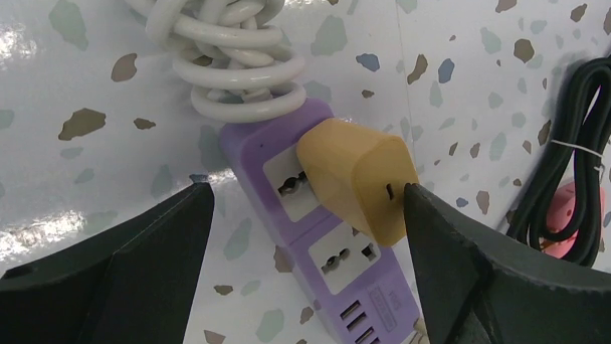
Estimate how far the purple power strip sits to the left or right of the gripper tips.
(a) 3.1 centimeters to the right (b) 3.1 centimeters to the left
a

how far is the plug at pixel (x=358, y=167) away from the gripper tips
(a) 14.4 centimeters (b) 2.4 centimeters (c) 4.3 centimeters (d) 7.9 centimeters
b

